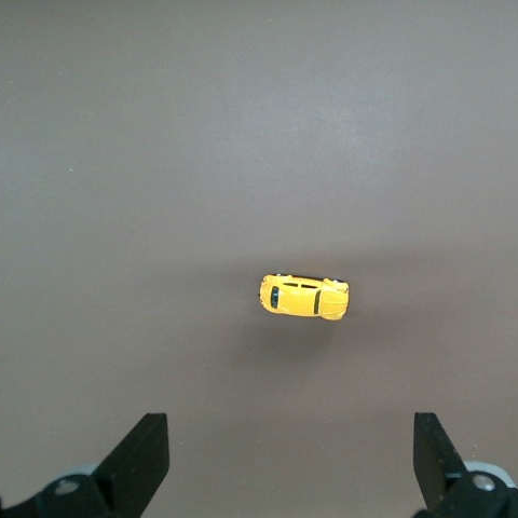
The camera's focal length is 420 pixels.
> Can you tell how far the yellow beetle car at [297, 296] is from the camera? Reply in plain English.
0.480m from the camera.
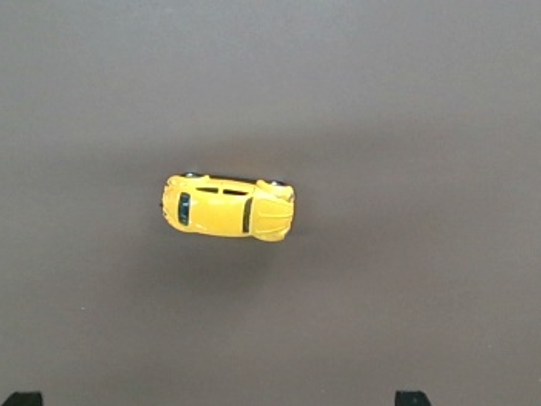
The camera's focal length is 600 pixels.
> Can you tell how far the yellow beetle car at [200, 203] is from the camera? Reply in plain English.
0.461m from the camera.
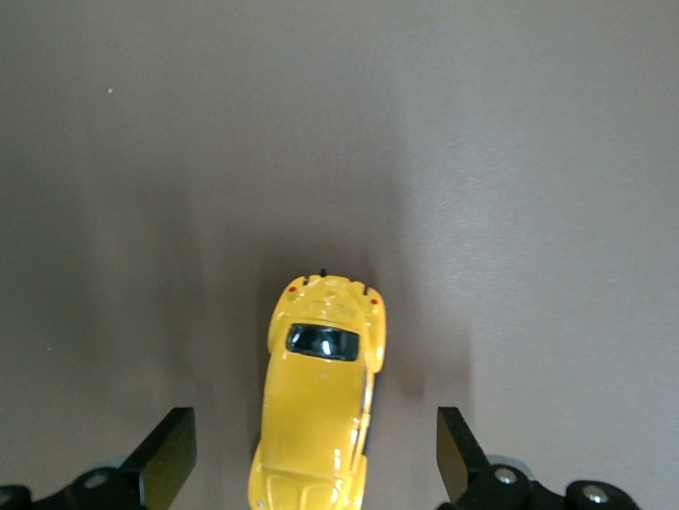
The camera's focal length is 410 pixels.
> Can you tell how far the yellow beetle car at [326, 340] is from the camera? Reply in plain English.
0.147m from the camera.
